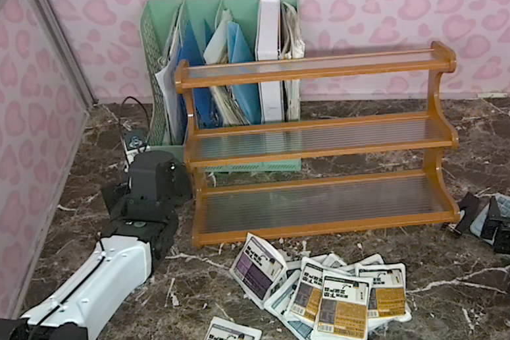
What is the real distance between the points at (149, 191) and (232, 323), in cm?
33.5
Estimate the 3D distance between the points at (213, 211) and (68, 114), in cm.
46.7
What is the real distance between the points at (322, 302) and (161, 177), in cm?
36.5
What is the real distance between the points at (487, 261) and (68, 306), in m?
0.762
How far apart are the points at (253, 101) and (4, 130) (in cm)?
48.4
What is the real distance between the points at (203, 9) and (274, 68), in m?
0.226
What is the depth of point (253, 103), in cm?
104.0
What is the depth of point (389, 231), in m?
1.000
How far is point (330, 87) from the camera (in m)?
1.266
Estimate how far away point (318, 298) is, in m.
0.862
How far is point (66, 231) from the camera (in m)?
1.011
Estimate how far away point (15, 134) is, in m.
0.981
